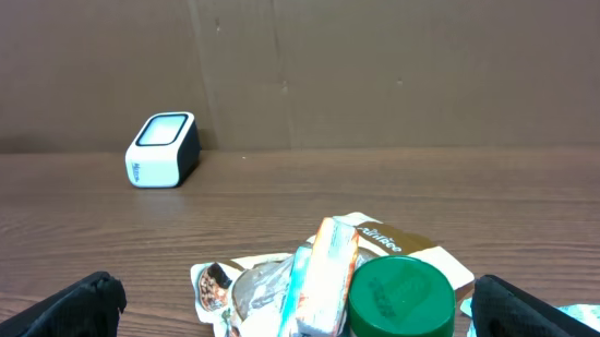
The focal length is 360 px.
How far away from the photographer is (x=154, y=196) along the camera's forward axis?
1.788ft

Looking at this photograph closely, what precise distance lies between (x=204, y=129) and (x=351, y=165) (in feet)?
0.990

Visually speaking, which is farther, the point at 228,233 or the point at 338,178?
the point at 338,178

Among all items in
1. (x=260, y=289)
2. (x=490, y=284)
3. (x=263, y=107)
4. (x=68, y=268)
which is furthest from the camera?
(x=263, y=107)

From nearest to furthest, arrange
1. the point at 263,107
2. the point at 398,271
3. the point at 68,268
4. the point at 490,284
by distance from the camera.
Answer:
the point at 490,284, the point at 398,271, the point at 68,268, the point at 263,107

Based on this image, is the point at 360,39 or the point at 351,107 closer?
the point at 360,39

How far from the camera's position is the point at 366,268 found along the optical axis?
23.9cm

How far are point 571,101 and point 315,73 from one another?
0.389 meters

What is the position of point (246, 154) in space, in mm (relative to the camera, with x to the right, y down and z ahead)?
(-100, -26, 657)

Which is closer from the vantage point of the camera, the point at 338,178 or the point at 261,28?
the point at 338,178

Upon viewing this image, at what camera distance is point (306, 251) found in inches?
11.04

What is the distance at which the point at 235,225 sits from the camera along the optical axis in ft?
1.488

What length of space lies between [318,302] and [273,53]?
46.4 cm

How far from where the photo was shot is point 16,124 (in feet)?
2.629

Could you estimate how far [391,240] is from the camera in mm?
341

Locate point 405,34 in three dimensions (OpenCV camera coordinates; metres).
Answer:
(0.159, -0.202, 0.526)

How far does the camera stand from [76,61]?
0.683 metres

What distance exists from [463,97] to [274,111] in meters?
0.314

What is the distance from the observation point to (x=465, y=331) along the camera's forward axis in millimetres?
282

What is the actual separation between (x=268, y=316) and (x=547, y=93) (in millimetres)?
516

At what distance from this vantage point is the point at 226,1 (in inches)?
22.19

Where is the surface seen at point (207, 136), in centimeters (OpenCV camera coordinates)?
(-18.0, -6.2, 69.3)

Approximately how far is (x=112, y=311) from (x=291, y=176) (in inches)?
18.31
